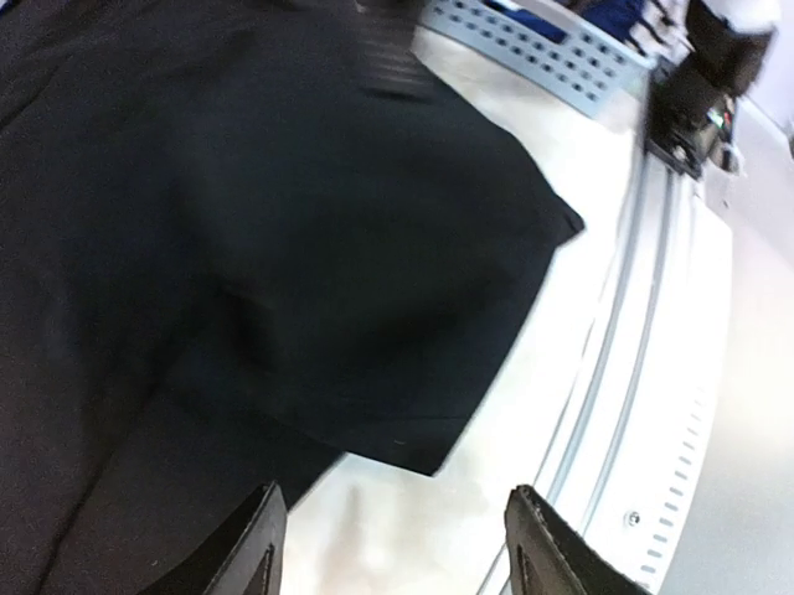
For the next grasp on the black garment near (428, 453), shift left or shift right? Right.
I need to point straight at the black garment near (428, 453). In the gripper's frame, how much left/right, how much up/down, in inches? Right: 1 inch / down: 3 inches.
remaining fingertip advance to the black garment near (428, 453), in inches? 4 inches.
